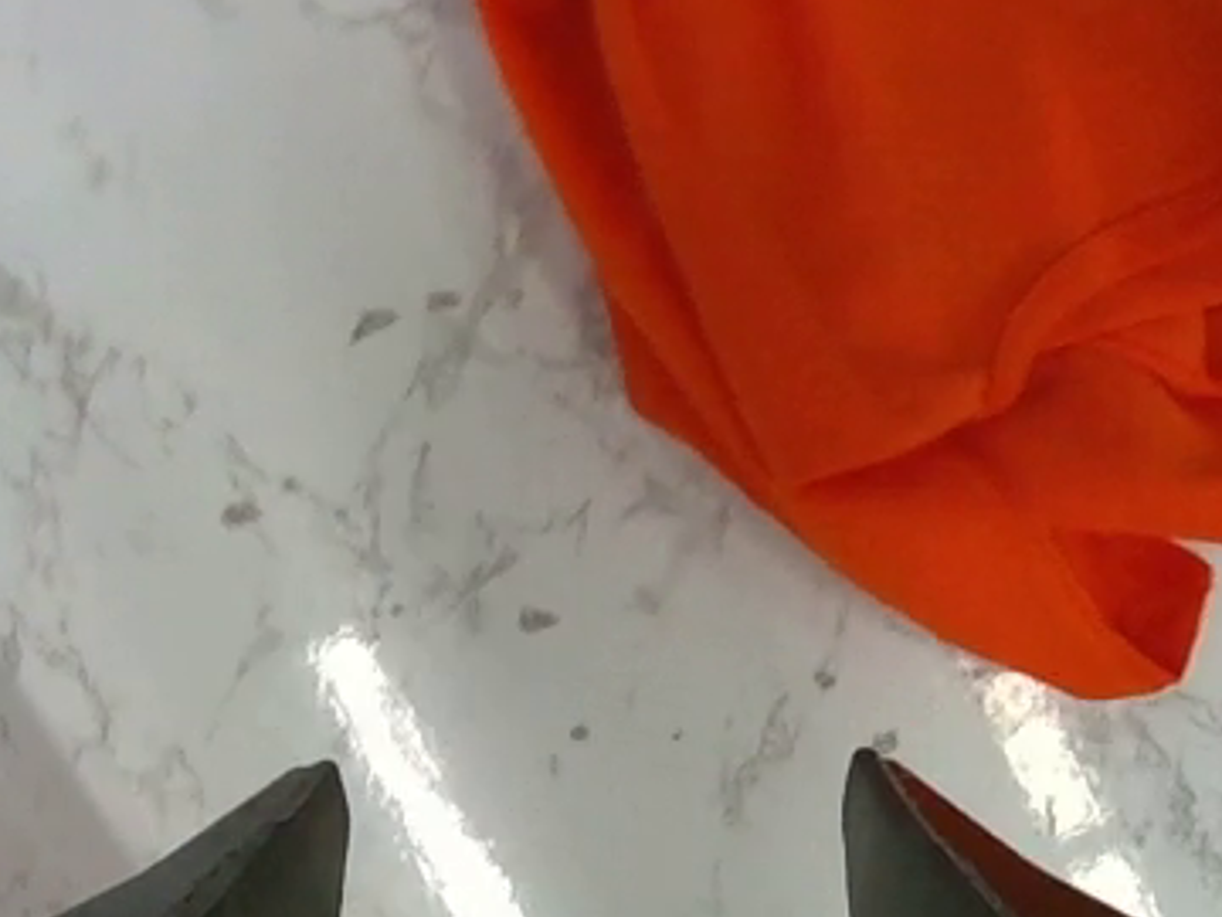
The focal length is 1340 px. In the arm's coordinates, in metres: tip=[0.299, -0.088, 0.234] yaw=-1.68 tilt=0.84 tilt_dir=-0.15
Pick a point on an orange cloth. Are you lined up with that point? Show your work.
Orange cloth: pixel (996, 144)
Going straight down, the gripper lands at: (565, 660)
Offset right in the picture ≈ 0.109 m
Offset up in the picture ≈ 0.131 m
Picture right, in the arm's axes = (cos(yaw), sin(yaw)) = (cos(-1.68), sin(-1.68)) = (-0.109, -0.994)
Picture up, in the arm's axes = (-sin(yaw), cos(yaw)) = (0.994, -0.109)
Move = offset right × picture right + offset up × picture up = 0.109 × (-0.109, -0.994) + 0.131 × (0.994, -0.109) = (0.118, -0.123) m
Goal = tip + move = (0.299, -0.088) + (0.118, -0.123) = (0.417, -0.211) m
Length of the move = √(0.118² + (-0.123)²) = 0.170 m
Lined up (within 0.02 m)? 0.170 ≥ 0.02, so no
